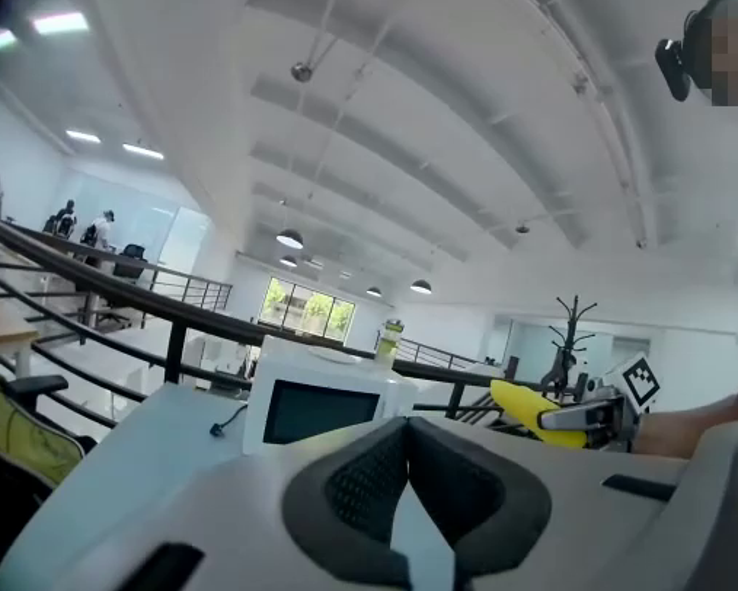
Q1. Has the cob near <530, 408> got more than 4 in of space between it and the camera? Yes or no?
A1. Yes

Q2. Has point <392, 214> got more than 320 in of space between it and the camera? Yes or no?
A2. No

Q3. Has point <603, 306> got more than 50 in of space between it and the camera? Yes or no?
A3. Yes

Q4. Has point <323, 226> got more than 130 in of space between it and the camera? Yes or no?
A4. Yes

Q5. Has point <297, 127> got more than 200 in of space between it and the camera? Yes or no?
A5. No

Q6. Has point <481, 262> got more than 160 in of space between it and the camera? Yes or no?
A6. Yes

